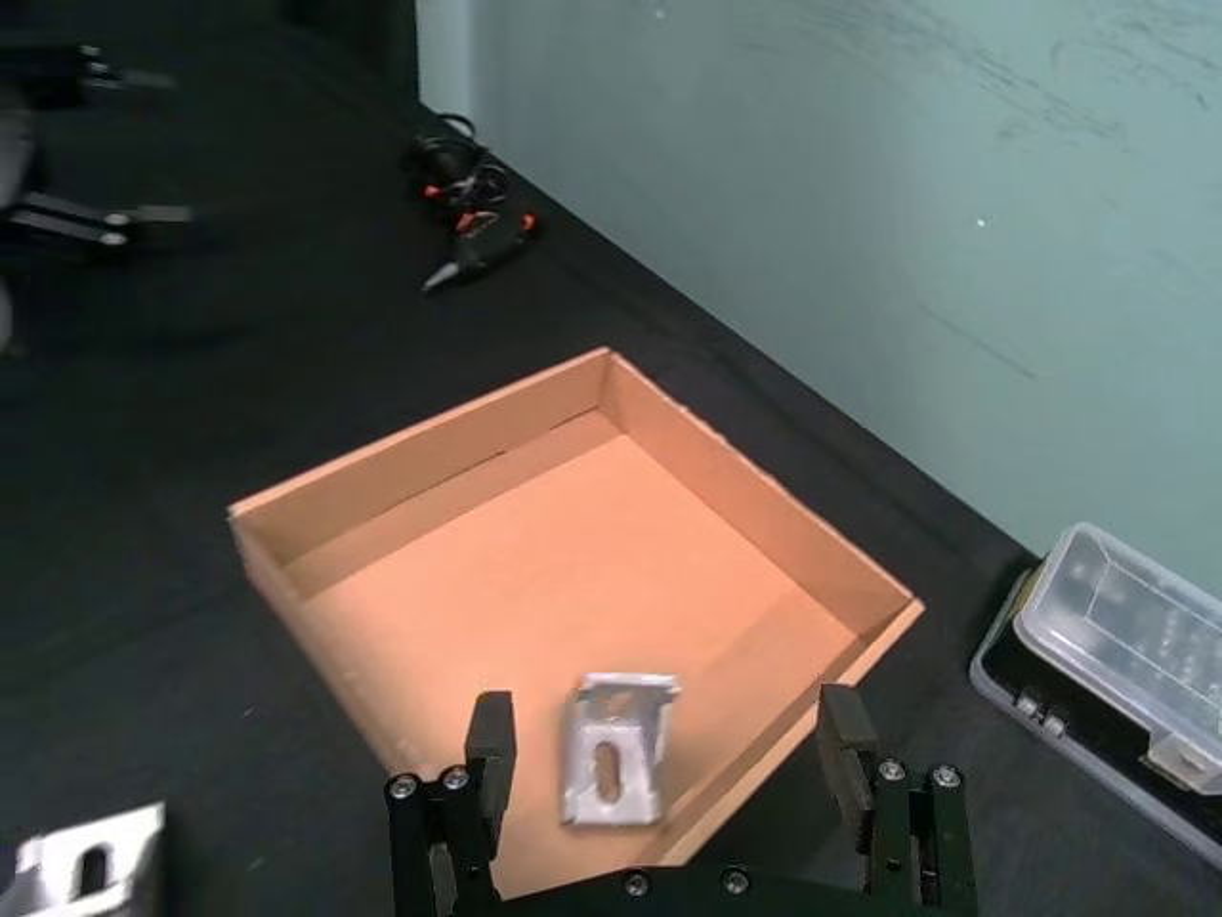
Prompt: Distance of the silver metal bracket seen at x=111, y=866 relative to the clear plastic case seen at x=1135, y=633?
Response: The estimated distance from the silver metal bracket seen at x=111, y=866 to the clear plastic case seen at x=1135, y=633 is 38.7 cm.

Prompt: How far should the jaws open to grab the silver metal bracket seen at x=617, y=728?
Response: The true width of the silver metal bracket seen at x=617, y=728 is 3.7 cm.

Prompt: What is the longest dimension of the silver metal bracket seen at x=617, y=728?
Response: Measured end to end, the silver metal bracket seen at x=617, y=728 is approximately 5.4 cm.

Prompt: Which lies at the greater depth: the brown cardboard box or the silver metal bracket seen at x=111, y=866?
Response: Between the brown cardboard box and the silver metal bracket seen at x=111, y=866, the object deeper in the scene is the brown cardboard box.

